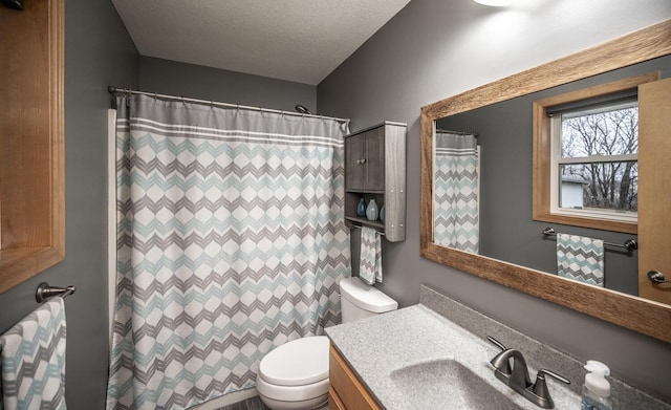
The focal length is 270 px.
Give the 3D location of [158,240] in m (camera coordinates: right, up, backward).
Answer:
(-1.03, -0.21, -1.59)

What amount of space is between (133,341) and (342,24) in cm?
227

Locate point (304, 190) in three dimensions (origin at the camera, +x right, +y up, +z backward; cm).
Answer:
(-23, 11, -201)

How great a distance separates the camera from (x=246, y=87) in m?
2.47

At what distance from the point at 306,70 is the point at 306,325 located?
210 centimetres

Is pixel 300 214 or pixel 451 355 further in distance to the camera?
pixel 300 214

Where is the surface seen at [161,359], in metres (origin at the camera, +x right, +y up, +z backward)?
(-1.04, -0.92, -1.63)

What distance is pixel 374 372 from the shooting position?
2.91 feet

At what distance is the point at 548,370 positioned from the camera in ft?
2.80

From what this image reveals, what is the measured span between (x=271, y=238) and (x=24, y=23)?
142 centimetres

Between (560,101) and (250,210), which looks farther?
(250,210)

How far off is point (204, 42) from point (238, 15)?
0.47 meters

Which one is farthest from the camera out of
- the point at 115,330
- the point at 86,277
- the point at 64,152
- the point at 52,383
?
the point at 115,330

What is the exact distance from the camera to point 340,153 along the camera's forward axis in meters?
2.09

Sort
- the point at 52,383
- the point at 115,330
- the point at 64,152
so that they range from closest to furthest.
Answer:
the point at 52,383, the point at 64,152, the point at 115,330

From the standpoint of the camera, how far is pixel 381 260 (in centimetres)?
171

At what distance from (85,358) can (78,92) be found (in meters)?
1.16

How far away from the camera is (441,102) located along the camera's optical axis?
128 centimetres

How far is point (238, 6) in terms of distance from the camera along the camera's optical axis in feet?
5.08

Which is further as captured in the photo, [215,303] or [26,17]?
[215,303]

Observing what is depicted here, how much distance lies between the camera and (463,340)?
109 cm

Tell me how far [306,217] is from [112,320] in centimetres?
128

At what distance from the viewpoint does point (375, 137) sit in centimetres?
156
